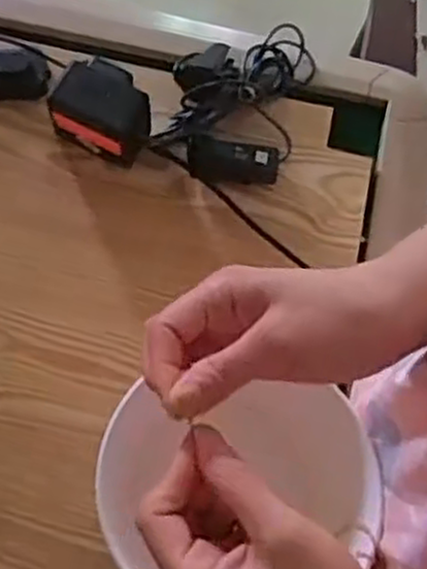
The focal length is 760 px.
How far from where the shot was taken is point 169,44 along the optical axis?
716 mm

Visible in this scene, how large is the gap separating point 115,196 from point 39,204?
2.64 inches

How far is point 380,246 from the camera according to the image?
2.224ft

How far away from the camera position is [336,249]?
0.66 m

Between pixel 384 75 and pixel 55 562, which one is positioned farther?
pixel 384 75

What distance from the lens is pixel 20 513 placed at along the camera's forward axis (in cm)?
58.1

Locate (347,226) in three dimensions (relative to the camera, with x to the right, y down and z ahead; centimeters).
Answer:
(11.4, -5.1, 66.8)

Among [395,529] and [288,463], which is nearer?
[395,529]

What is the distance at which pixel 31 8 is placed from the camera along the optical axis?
71.2 centimetres

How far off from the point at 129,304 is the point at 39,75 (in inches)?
8.96

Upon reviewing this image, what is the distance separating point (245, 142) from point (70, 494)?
321 mm

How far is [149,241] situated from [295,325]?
0.33 metres

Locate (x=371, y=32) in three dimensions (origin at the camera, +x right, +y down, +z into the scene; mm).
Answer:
(254, -403, 1203)

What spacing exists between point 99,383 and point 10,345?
0.08 meters

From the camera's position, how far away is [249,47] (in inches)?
28.63

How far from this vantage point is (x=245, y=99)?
678 millimetres

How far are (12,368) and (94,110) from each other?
0.22 meters

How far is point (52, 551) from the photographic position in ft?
1.89

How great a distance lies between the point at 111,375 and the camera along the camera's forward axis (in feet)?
2.02

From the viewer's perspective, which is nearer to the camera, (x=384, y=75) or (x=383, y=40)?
(x=384, y=75)

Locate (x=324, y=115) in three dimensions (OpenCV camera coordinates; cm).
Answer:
(10.1, -15.4, 69.3)

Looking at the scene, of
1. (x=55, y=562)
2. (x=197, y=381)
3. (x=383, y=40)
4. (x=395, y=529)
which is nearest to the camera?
(x=197, y=381)

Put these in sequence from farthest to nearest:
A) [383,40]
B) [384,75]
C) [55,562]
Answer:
[383,40], [384,75], [55,562]
